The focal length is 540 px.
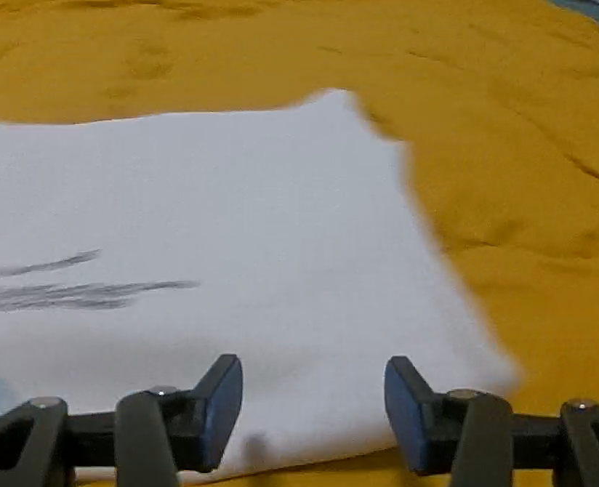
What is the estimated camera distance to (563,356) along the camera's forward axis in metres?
0.204

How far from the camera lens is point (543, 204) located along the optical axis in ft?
1.005

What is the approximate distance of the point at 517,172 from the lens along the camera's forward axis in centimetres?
33.9

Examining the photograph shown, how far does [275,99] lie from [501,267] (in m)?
0.260

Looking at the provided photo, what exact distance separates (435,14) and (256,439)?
0.724 metres

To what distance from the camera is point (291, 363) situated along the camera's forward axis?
0.558 ft

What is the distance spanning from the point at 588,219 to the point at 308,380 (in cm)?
22.4

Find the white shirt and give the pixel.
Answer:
(120, 216)

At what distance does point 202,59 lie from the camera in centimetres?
53.9

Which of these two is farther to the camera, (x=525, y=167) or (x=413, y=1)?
(x=413, y=1)

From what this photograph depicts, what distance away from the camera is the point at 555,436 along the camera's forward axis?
0.083 m

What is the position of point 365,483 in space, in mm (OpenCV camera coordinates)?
(19, 72, 149)

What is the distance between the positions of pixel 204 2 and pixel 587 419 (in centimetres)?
86.9

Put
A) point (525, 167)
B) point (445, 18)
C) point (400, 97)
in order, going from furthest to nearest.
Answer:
point (445, 18), point (400, 97), point (525, 167)

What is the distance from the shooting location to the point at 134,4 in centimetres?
87.9

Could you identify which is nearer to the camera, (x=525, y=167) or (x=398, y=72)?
(x=525, y=167)

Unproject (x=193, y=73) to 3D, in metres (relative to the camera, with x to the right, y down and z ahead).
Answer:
(-0.105, -0.168, 0.507)

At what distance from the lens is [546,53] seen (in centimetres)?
59.8
